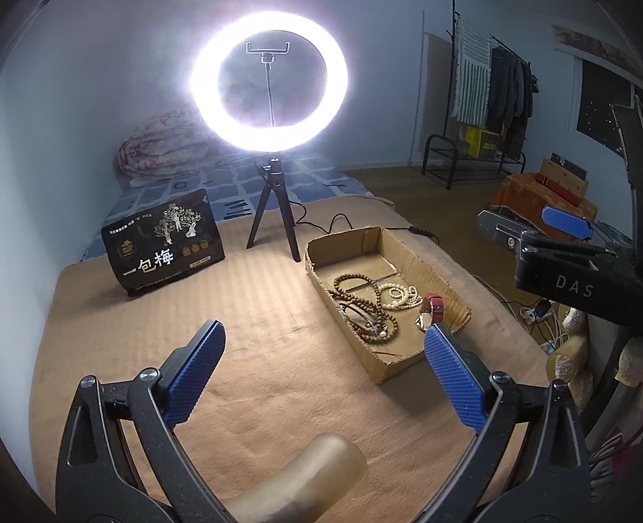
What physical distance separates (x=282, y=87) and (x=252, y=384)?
0.467m

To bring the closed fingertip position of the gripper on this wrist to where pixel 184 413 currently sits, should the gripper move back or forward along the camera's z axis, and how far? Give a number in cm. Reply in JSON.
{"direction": "back", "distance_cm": 6.4}

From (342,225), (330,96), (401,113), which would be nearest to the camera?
(330,96)

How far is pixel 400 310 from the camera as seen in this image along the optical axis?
0.391 meters

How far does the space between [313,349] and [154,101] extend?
5.211 ft

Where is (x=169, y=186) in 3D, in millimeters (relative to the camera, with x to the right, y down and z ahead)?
(-649, -284, 886)

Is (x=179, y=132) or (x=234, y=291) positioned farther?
(x=179, y=132)

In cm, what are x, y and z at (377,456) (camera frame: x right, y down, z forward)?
(6.4, 23.8, 21.3)

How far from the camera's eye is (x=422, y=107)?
5.963 feet

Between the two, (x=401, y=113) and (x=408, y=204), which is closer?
(x=408, y=204)

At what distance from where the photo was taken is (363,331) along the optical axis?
0.349m

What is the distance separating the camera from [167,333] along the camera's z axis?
0.341 m

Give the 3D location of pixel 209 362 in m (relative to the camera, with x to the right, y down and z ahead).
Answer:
(-0.050, 0.048, 0.095)

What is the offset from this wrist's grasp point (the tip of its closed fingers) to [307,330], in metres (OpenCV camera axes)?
(-0.022, 0.082, 0.236)

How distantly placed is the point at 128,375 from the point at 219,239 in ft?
1.038

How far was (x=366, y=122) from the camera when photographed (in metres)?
1.771

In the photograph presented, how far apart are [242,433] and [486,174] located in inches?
114.81

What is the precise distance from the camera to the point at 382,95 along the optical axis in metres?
1.662

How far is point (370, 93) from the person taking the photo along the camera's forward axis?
1621 mm

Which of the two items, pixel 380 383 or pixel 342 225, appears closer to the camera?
pixel 380 383

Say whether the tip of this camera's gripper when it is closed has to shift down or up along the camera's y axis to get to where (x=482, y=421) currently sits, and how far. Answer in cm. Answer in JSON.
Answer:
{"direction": "down", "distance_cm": 2.1}

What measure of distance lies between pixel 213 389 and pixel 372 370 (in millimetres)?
214

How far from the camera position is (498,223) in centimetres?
12.4

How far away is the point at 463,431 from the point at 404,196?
5.098 feet

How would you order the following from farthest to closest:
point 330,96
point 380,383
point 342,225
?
point 342,225
point 330,96
point 380,383

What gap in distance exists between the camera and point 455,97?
1.439 meters

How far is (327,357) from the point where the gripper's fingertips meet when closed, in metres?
0.226
